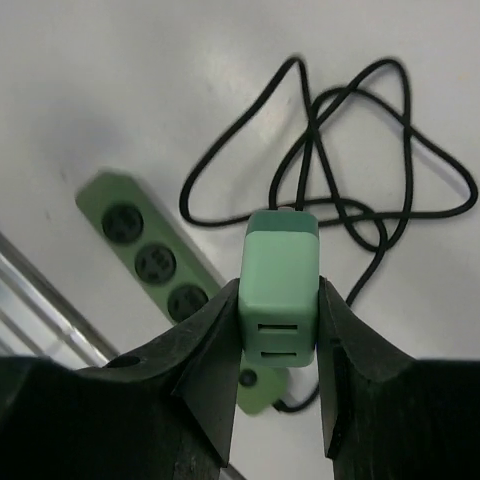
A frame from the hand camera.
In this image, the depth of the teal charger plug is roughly 133 millimetres.
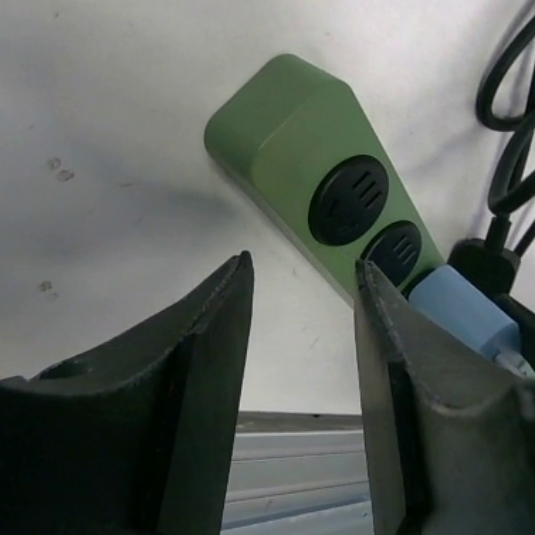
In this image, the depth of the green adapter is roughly 172 millimetres.
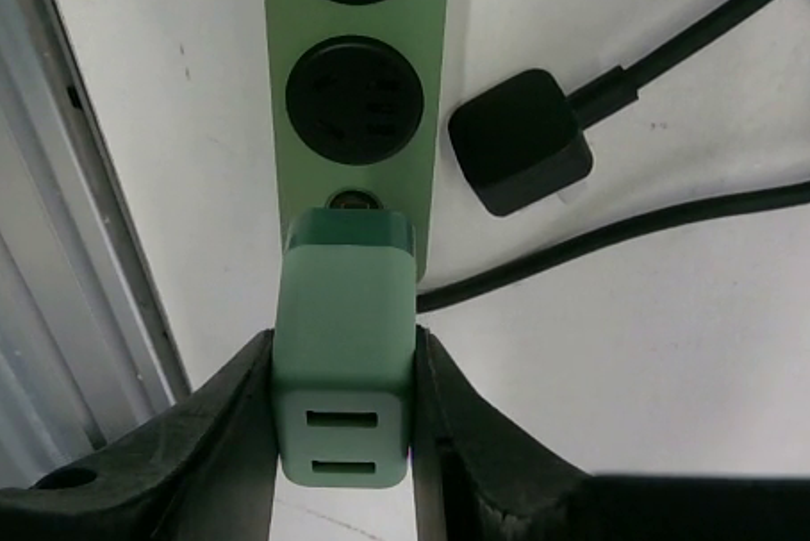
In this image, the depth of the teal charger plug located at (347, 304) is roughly 131 millimetres.
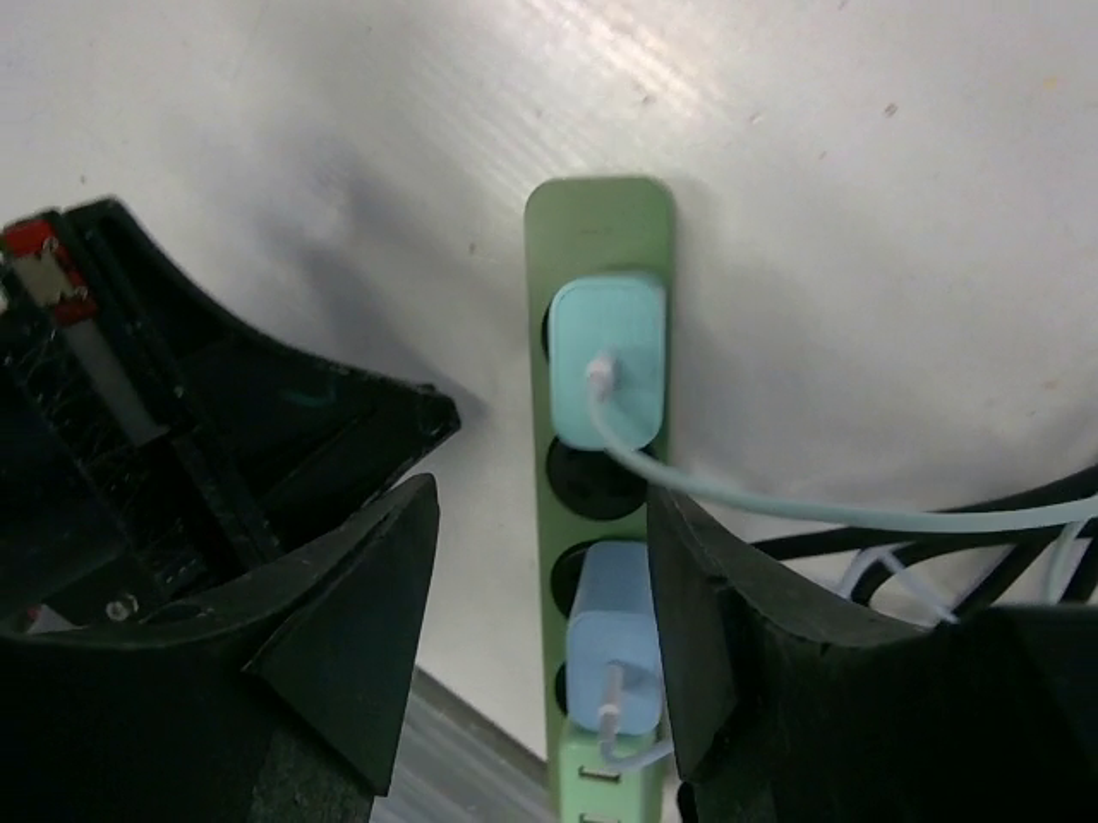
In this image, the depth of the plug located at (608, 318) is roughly 163 millimetres.
